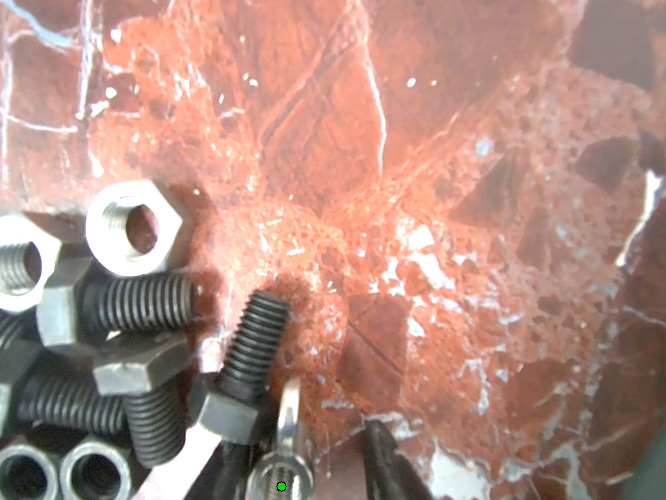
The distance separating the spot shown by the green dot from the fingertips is 1.4 cm.
